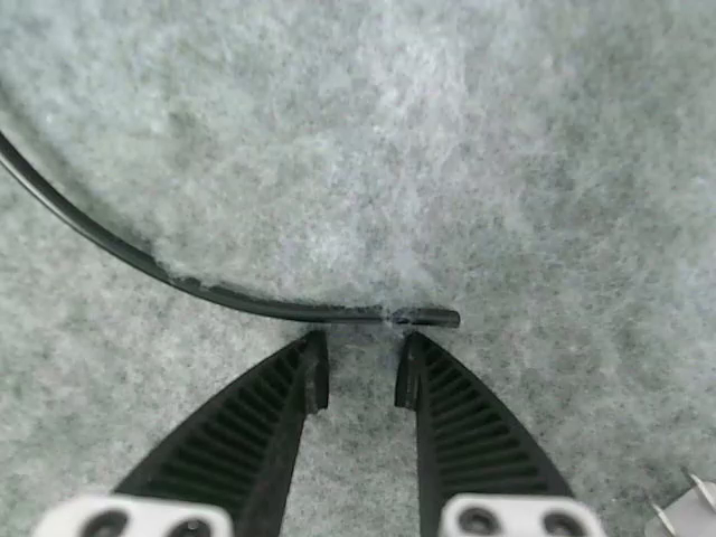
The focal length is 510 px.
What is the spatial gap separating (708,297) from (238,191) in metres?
0.120

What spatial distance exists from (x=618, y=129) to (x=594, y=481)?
97 millimetres

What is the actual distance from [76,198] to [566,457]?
143 mm

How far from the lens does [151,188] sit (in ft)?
0.381

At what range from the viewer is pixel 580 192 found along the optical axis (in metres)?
0.122

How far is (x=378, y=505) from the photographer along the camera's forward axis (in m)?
0.139

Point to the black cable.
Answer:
(225, 293)

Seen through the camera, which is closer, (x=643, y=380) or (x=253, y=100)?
(x=253, y=100)

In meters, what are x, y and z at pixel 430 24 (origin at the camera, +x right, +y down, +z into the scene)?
(0.017, -0.050, 0.108)

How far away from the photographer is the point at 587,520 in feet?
0.235

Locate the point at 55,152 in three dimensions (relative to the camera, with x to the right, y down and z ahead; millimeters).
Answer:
(-65, -24, 112)

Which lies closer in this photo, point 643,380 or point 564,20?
point 564,20

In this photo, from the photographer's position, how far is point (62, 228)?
4.54 inches

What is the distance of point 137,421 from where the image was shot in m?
0.126

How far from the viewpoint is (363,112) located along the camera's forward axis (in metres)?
0.118

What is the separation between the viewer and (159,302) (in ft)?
0.397
